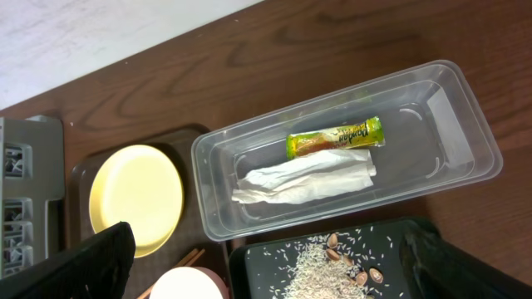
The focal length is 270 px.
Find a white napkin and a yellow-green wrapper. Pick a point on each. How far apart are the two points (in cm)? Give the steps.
White napkin: at (331, 173), depth ≈ 35.8 cm
Yellow-green wrapper: at (362, 134), depth ≈ 36.4 cm
Offset across the image ≈ 6.8 cm
Depth offset = 36.4 - 35.8 = 0.6 cm
Distance = sqrt(offset across the image^2 + depth offset^2) = sqrt(6.8^2 + 0.6^2) = 6.8 cm
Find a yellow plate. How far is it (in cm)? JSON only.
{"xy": [137, 188], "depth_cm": 47.3}
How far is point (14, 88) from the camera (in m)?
0.55
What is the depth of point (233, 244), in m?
0.41
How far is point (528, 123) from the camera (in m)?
0.33
